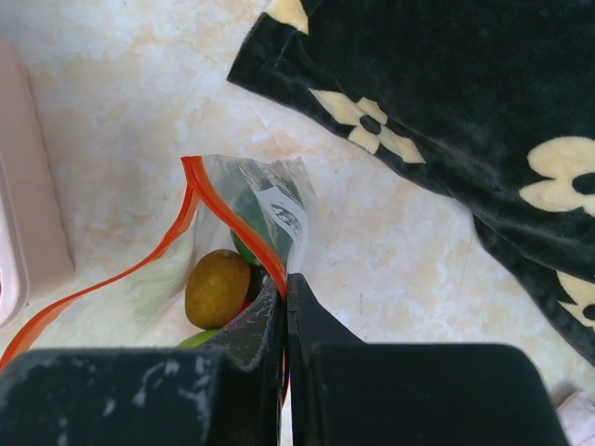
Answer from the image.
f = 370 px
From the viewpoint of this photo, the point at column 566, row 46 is 255 millimetres away.
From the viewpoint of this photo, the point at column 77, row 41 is 399 millimetres away.
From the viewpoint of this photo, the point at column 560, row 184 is 311 millimetres away.
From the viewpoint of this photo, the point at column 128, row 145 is 400 millimetres away.
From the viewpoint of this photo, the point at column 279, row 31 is 421 millimetres away.
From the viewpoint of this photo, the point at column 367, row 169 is 441 millimetres away.
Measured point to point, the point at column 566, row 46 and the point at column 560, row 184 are 113 millimetres apart.
